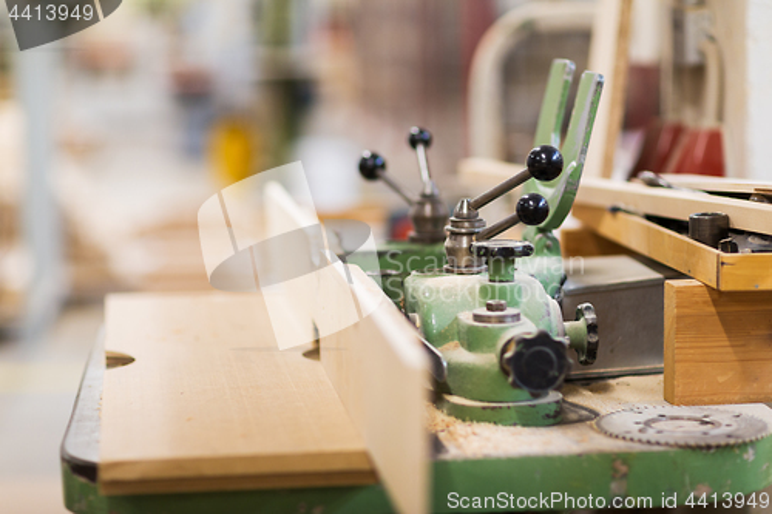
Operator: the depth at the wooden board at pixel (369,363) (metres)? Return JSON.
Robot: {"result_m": 1.28}
